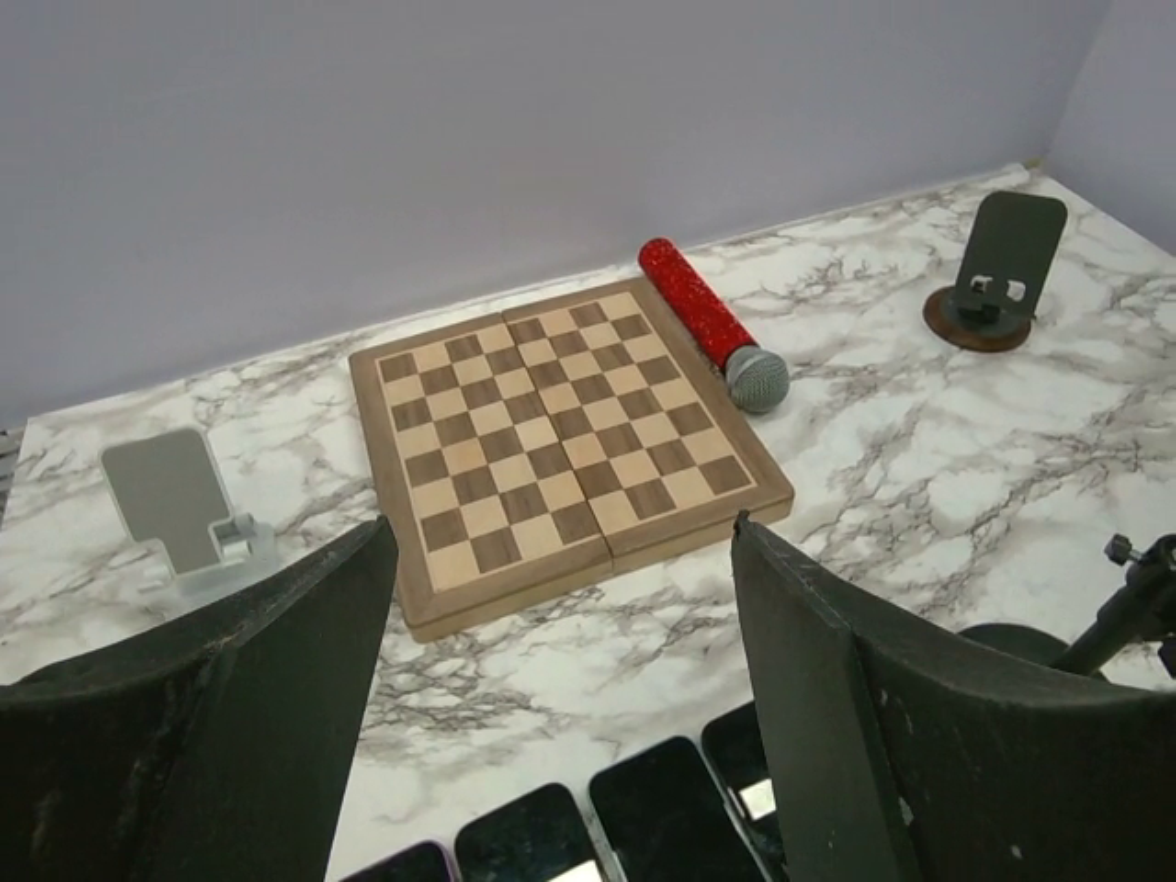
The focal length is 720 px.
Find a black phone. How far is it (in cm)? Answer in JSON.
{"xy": [533, 840], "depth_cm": 39.4}
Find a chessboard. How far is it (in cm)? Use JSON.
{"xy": [557, 441], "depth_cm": 56.3}
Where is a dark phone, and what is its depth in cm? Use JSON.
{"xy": [732, 745], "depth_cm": 42.4}
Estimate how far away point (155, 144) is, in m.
0.539
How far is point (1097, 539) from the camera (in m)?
0.512
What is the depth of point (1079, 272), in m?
0.713
